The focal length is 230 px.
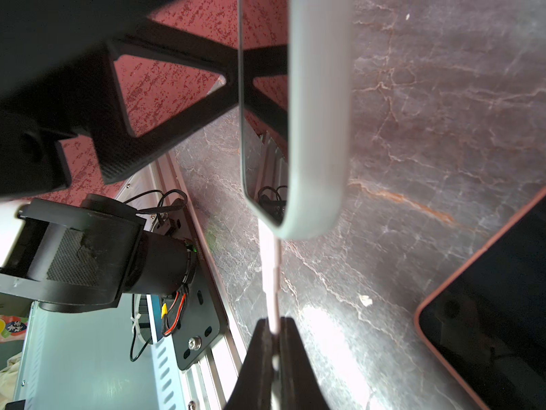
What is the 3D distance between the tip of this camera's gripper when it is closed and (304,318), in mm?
104

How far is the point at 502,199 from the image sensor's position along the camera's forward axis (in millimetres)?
143

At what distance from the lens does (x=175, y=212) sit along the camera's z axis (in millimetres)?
343

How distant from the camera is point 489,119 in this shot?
0.520 feet

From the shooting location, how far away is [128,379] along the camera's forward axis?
295 millimetres

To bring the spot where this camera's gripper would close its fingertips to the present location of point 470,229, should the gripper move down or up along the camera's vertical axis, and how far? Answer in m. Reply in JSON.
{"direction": "up", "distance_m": 0.035}

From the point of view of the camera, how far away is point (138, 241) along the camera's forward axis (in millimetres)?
222

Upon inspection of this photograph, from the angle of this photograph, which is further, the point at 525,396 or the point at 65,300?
the point at 65,300

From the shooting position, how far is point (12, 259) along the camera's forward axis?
0.178 meters

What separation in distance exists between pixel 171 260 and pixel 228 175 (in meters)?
0.121

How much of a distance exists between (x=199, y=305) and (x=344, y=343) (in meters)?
0.157

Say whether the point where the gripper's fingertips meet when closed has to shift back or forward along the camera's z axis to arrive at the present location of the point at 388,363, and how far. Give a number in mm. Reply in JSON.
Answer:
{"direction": "forward", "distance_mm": 54}

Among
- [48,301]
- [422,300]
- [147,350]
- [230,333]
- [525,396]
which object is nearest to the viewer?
[525,396]

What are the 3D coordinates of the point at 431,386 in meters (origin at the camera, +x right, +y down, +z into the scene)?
(0.093, 0.099, 0.135)

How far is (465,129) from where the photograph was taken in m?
0.164

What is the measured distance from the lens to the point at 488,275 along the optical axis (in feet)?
0.430

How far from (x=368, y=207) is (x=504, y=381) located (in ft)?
0.372

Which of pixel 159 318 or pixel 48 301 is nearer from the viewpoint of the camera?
pixel 48 301

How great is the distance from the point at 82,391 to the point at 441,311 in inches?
19.21

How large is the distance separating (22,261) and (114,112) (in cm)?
17.3

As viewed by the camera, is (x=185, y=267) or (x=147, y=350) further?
(x=147, y=350)

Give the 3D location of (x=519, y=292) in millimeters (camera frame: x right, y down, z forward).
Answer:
(131, 43, 122)

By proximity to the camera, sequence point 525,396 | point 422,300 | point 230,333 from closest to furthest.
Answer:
1. point 525,396
2. point 422,300
3. point 230,333

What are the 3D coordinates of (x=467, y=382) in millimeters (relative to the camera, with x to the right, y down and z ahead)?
(104, 89, 124)

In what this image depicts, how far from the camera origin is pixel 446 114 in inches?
6.85

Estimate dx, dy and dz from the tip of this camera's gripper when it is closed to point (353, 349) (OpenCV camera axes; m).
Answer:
(0.056, 0.046, 0.068)

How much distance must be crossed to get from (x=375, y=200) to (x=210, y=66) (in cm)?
14.8
